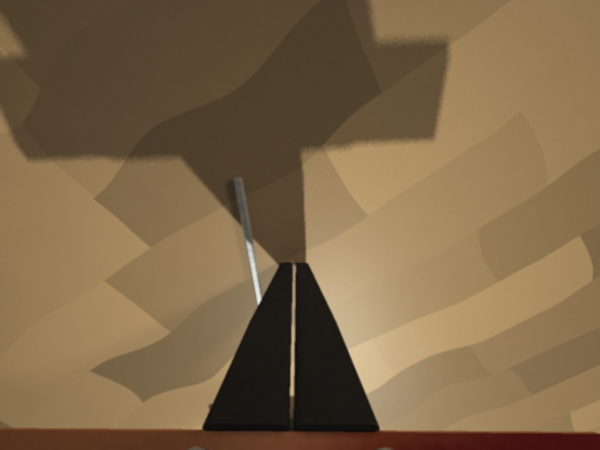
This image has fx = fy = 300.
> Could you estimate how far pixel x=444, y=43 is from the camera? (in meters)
0.09 meters
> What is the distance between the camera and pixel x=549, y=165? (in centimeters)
10 centimeters
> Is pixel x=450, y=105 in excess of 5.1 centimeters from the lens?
Yes
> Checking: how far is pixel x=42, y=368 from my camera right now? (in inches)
5 inches
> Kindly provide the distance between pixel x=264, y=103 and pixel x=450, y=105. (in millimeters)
58 millimeters
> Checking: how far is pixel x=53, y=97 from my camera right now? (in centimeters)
9 centimeters
